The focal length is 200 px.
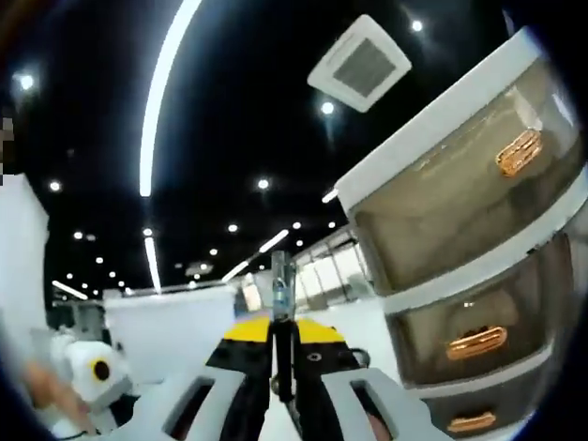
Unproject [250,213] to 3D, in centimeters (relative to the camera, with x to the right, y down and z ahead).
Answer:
(-79.9, -13.3, 363.7)

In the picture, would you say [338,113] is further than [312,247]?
No

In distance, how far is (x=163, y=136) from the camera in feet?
5.532

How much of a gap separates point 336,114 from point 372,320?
2.385 m

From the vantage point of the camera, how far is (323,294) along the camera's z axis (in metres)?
5.349

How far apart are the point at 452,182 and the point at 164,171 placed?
8.958 ft

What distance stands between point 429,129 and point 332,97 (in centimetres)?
234.1

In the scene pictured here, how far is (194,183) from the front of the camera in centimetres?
251.1

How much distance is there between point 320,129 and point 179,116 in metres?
1.708

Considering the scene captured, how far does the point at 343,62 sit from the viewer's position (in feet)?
4.440

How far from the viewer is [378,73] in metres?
1.498

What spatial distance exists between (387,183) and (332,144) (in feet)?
9.335

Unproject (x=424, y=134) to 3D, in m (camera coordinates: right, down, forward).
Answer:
(0.079, -0.053, 0.094)

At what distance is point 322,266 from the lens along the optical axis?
563.3 centimetres

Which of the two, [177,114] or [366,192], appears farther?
[177,114]

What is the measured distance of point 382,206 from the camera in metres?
0.124

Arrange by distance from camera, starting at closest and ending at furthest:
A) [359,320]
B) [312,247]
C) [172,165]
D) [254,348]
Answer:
1. [254,348]
2. [359,320]
3. [172,165]
4. [312,247]

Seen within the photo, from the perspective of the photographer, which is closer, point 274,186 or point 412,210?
point 412,210

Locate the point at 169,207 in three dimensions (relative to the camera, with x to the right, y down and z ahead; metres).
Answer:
(-1.961, -0.217, 2.698)

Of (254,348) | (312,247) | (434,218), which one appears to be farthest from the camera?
(312,247)

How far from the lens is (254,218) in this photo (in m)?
3.828

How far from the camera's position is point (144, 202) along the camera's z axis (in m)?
2.361

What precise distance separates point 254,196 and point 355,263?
335.6cm
